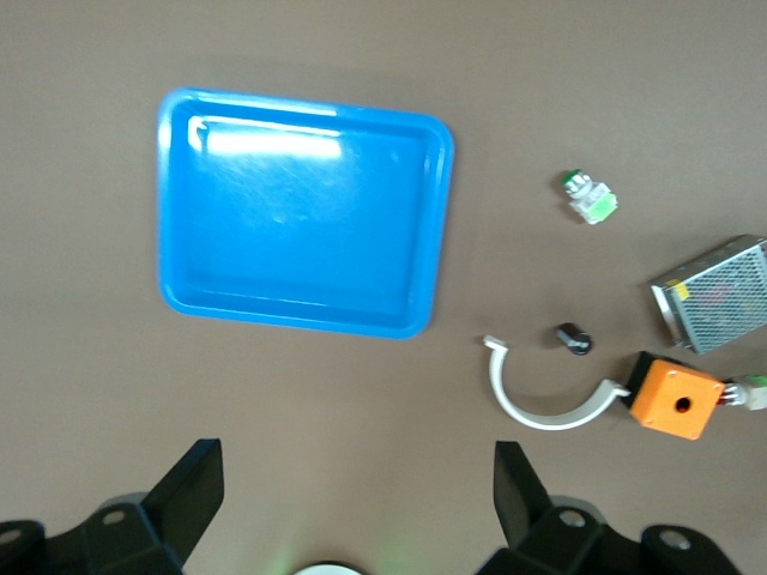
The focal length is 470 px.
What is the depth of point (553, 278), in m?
0.582
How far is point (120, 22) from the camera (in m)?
0.519
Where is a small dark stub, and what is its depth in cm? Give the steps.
Location: (574, 338)
Opposite edges: (561, 324), (588, 351)
Apparent size = √((588 − 561)² + (351 − 324)²) = 38 px
True size ≈ 4.8 cm
Distance from the camera = focal length × true size / apparent size = 470 × 4.8 / 38 = 59.4 cm
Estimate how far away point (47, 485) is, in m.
0.665
